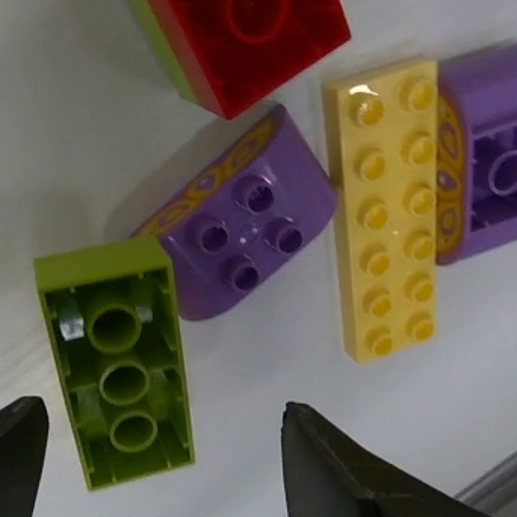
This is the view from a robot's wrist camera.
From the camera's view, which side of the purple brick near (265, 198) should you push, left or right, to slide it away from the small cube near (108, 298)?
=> Left
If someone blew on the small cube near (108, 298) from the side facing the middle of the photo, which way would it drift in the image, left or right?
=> Left
